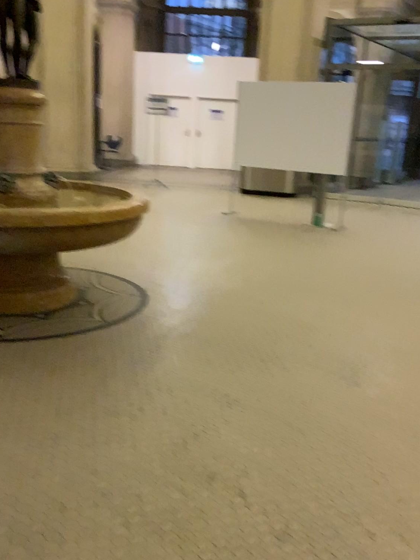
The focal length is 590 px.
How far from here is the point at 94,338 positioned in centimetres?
380

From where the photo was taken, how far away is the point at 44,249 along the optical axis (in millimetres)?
3749

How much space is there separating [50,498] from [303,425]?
1219 mm

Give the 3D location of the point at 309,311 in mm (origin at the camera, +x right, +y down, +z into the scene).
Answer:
(766, 240, 4553)

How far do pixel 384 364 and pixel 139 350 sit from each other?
1509mm

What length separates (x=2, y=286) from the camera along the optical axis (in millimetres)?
4153

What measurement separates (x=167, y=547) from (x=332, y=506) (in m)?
0.66

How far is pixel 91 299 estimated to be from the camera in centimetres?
448

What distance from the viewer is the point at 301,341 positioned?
3.91 m

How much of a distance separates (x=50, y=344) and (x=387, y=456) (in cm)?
211

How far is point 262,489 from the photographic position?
2.28m

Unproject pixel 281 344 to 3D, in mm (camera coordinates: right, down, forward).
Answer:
(465, 420, 3839)

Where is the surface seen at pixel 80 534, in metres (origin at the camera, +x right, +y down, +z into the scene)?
(-0.44, 0.86, 1.98)

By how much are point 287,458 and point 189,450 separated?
419mm

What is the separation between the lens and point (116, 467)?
2.37 m

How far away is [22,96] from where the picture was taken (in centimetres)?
405

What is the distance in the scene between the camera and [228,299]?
15.4 ft
